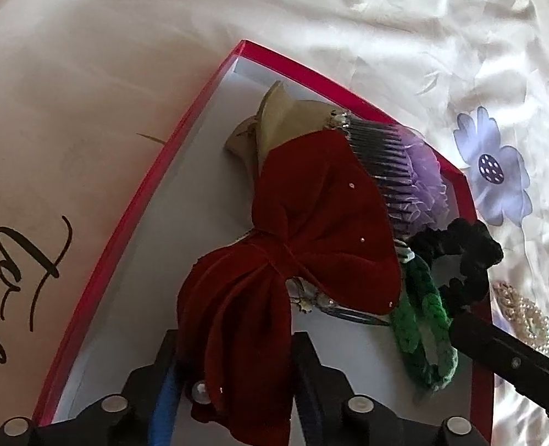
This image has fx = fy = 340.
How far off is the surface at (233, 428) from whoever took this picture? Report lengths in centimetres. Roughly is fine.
10 cm

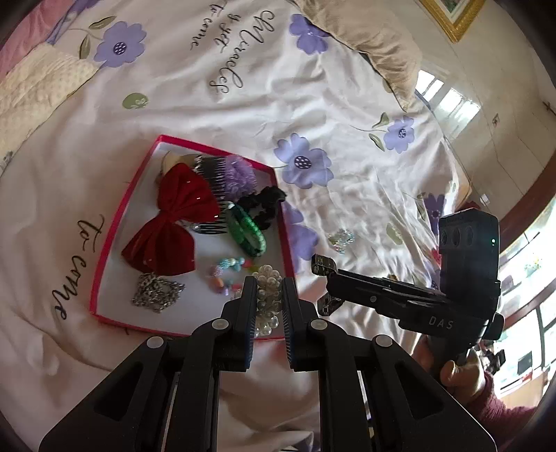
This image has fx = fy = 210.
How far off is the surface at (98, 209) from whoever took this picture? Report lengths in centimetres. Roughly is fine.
20 cm

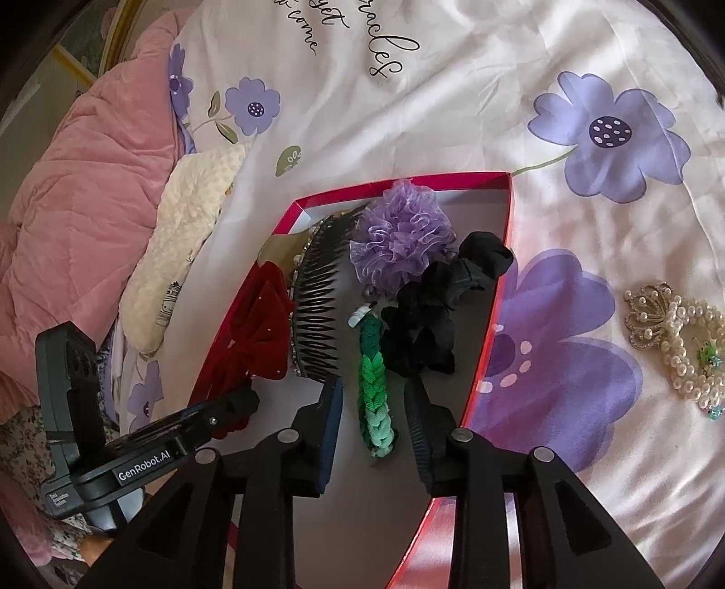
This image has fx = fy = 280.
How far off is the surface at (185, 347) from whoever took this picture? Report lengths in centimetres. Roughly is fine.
31 cm

